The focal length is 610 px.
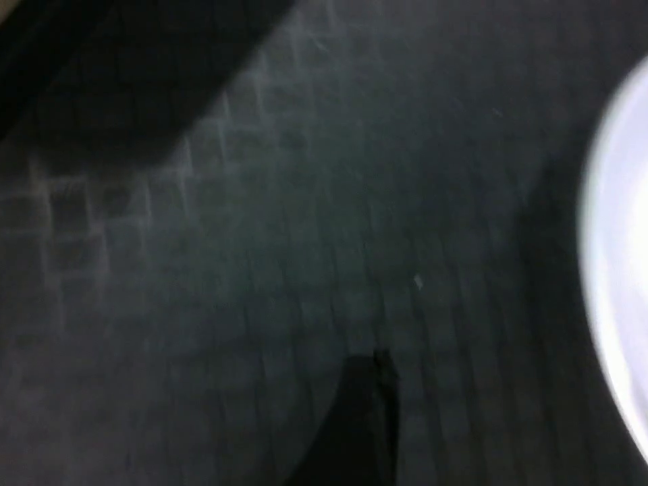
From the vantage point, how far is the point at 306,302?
15.0cm

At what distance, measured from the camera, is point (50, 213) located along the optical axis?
5.42 inches

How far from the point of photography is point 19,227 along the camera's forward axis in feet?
0.445

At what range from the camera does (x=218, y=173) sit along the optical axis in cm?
14.8

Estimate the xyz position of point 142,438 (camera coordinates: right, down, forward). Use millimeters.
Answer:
(-41, 44, 138)

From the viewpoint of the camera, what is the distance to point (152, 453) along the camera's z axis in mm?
138

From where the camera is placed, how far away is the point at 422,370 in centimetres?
15.5

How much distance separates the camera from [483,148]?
16.5cm

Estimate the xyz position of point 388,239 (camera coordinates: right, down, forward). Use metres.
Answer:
(0.017, -0.001, 0.156)

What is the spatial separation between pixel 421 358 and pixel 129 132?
3.55 inches

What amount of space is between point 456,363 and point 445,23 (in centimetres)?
9.1

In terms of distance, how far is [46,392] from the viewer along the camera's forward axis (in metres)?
0.134

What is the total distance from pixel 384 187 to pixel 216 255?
0.152ft

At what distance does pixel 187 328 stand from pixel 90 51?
6.8 cm

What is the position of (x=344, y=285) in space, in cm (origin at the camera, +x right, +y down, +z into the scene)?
(0.5, 1.1, 15.2)

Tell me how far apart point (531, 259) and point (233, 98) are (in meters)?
0.089

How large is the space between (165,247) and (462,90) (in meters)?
0.088

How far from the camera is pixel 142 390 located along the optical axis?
13.9 cm
